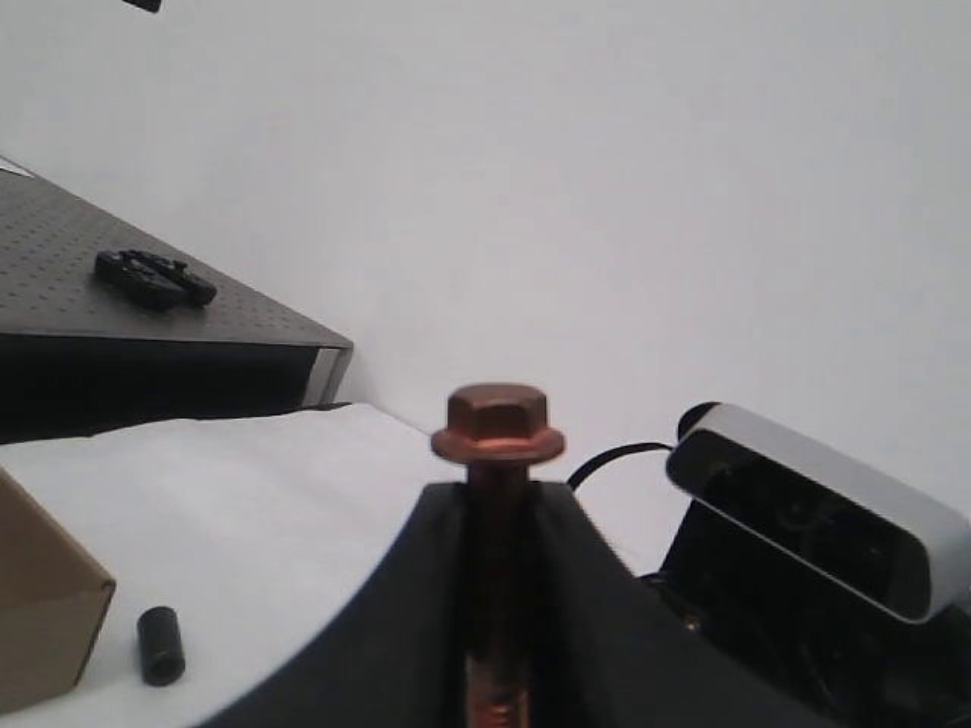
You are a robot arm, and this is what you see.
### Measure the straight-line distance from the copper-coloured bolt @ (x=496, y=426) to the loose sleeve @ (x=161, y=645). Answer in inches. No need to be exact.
12in.

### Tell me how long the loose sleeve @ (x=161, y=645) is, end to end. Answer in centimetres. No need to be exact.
4cm.

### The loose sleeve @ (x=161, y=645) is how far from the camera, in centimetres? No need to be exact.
34cm.

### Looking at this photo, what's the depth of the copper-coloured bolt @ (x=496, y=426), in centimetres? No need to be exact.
11cm.

